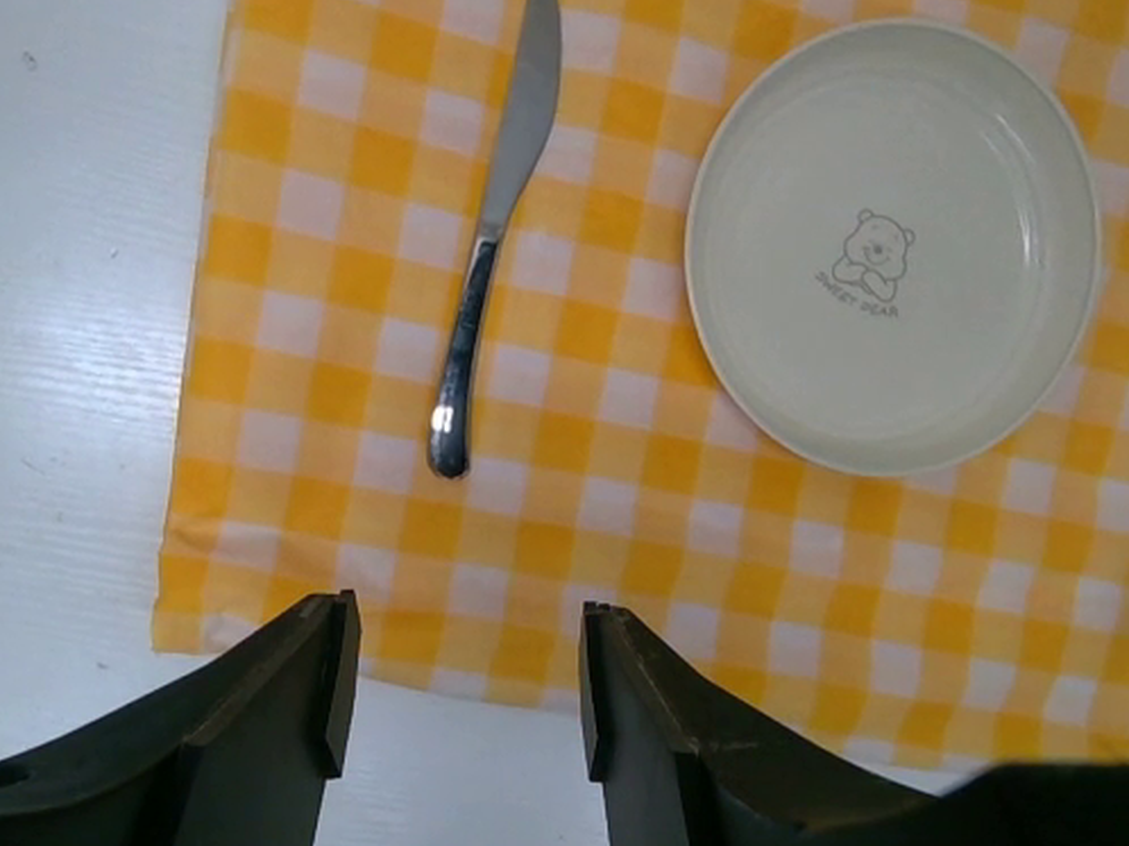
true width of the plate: 197 mm
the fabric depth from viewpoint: 440 mm
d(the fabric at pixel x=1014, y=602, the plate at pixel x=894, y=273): 174 mm
